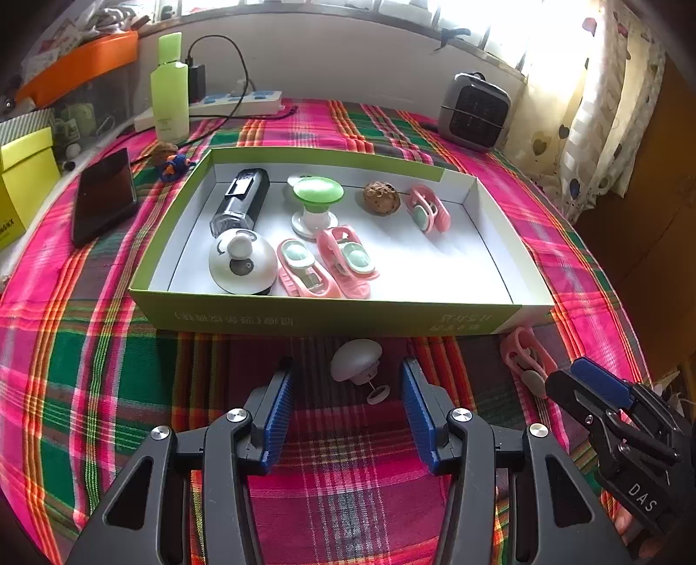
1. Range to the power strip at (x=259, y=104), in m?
0.311
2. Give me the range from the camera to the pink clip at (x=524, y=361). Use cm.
14.2
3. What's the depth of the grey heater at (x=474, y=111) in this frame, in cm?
32.5
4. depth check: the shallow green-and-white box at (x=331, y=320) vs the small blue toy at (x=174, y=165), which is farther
small blue toy
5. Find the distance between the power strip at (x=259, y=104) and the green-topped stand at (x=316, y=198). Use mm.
297
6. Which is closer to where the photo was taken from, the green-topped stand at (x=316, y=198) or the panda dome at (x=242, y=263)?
panda dome
